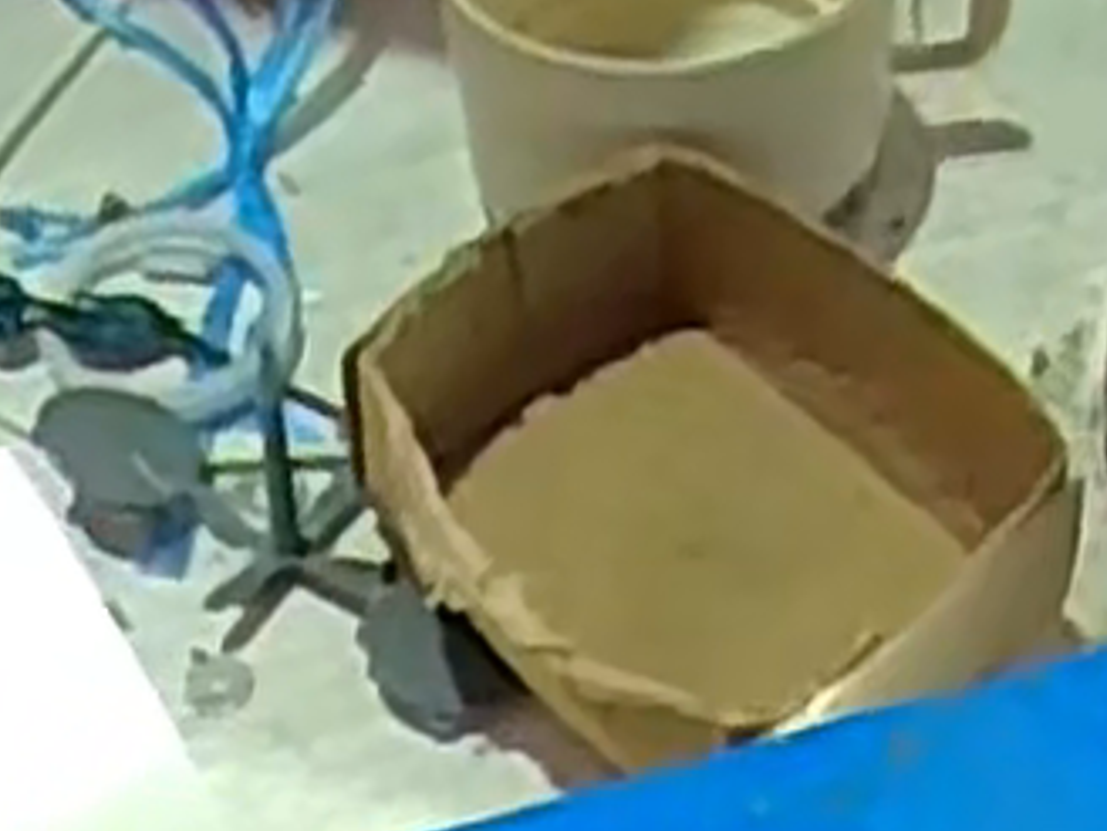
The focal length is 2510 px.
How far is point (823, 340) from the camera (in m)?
0.507
